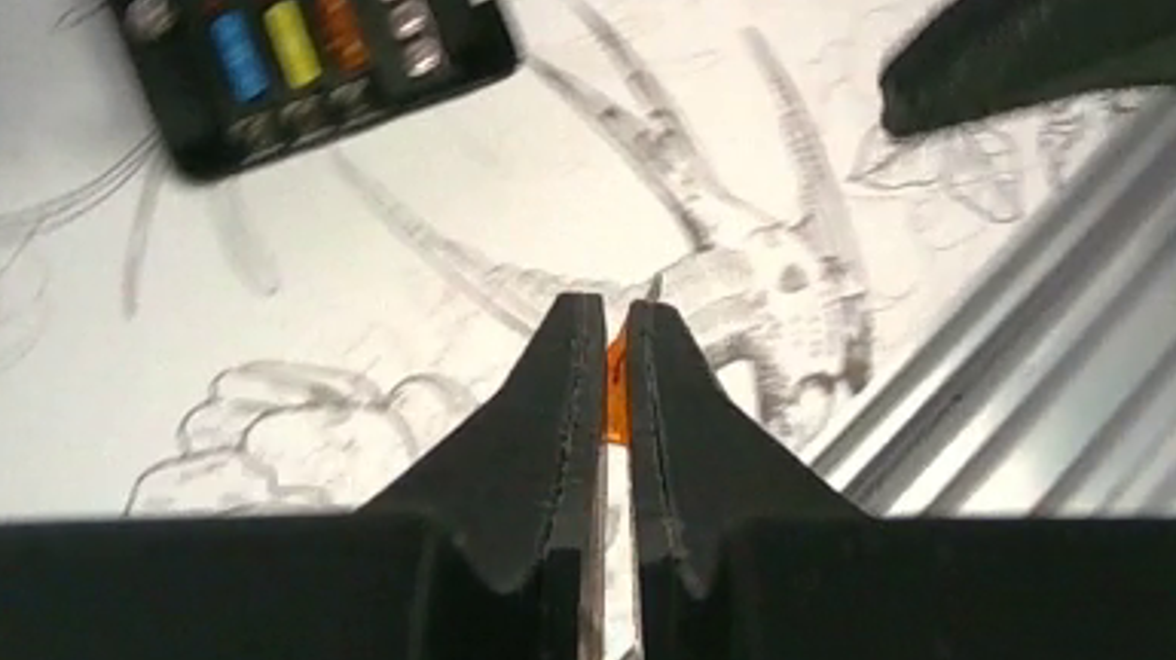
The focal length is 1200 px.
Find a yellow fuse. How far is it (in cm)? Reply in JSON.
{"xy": [297, 53], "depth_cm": 28.1}
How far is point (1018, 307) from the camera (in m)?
0.40
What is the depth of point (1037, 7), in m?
0.13
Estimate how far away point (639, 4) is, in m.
0.35
